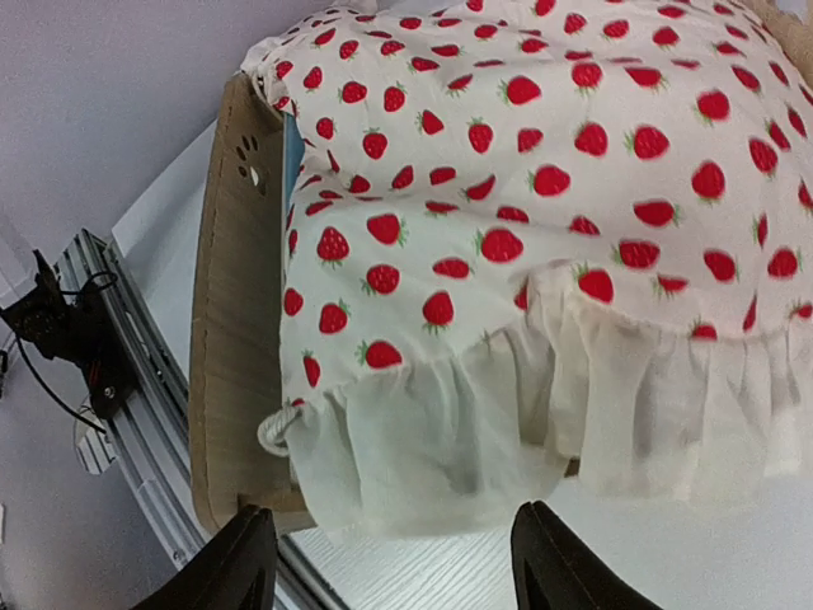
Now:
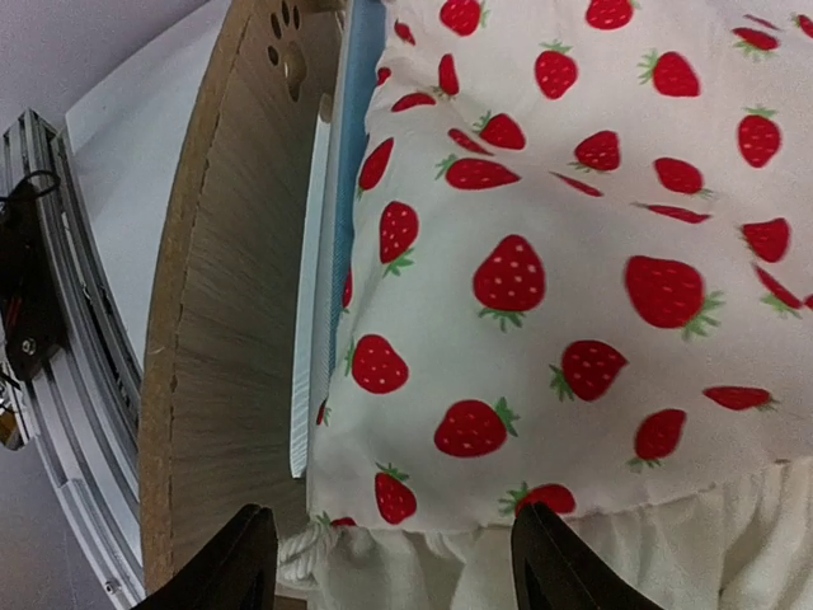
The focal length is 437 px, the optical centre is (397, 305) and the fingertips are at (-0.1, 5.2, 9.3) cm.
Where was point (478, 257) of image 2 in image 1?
[317, 240]
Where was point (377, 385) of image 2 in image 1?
[294, 311]
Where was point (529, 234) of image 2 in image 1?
[334, 224]
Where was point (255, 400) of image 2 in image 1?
[260, 364]
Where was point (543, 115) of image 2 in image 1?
[375, 169]
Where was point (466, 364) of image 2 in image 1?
[323, 288]
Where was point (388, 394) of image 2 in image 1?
[297, 313]
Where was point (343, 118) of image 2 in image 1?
[287, 200]
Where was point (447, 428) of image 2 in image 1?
[323, 321]
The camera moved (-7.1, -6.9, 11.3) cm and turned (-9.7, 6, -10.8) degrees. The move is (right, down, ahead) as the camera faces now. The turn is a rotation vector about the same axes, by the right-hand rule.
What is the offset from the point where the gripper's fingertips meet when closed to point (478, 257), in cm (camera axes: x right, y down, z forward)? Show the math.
Same point in image 1: (317, 240)
Lens distortion: small
With the camera's turn undone = (317, 240) rotated by (9.7, -6, 10.8) degrees = (286, 140)
Parallax in x = 286 - 478 = -192 px
Pixels from centre = 286 - 397 = -111 px
Depth = (focal length · move right - pixels from centre · move ahead) / parallax = (437 · (-7.1) - (-111) · 11.3) / (-192) = (-3102.7 - (-1254.3)) / (-192) = -1848.4 / (-192) = 9.6 cm
Right of the camera = (x - centre x) · depth / focal length = (478 - 397) · 9.6 / 437 = 1.8 cm
Down from the camera = (y - centre y) · depth / focal length = (257 - 305) · 9.6 / 437 = -1.1 cm
From the fingertips = (right, down, depth) - fingertips = (1.8, -1.1, 9.6) - (-0.1, 5.2, 9.3) = (1.9, -6.3, 0.3) cm
If I closed now, would that point be between the fingertips? no
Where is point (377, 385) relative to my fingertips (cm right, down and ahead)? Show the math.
Same point in image 1: (294, 311)
Lens distortion: small
With the camera's turn undone = (294, 311) rotated by (9.7, -6, 10.8) degrees = (250, 211)
Parallax in y = 211 - 385 = -174 px
Pixels from centre = 211 - 305 = -94 px
Depth = (focal length · move down - pixels from centre · move ahead) / parallax = (437 · (-6.9) - (-94) · 11.3) / (-174) = (-3015.3 - (-1062.2)) / (-174) = -1953.1 / (-174) = 11.2 cm
Right of the camera = (x - centre x) · depth / focal length = (377 - 397) · 11.2 / 437 = -0.5 cm
Down from the camera = (y - centre y) · depth / focal length = (385 - 305) · 11.2 / 437 = 2.1 cm
From the fingertips = (right, down, depth) - fingertips = (-0.5, 2.1, 11.2) - (-0.1, 5.2, 9.3) = (-0.4, -3.1, 1.9) cm
If I closed now, would that point be between the fingertips? no
